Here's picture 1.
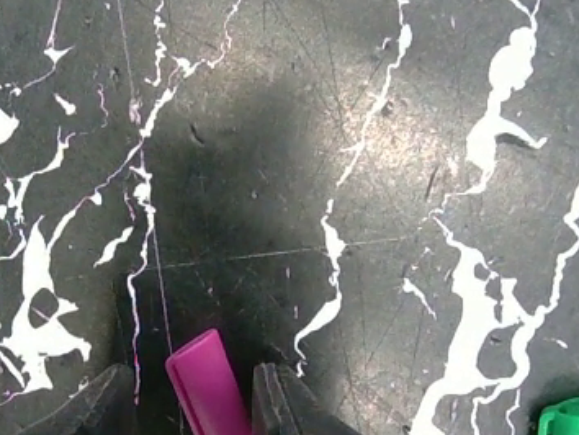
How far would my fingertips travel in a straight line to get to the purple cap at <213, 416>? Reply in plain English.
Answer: 1 cm, roughly.
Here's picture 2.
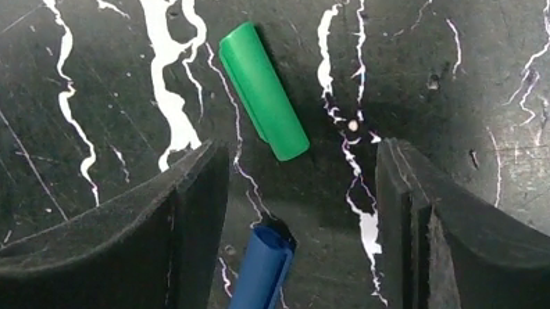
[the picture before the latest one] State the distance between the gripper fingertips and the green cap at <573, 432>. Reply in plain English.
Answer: I'd put it at 9 cm.
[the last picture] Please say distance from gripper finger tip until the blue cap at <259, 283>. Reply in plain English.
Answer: Approximately 5 cm.
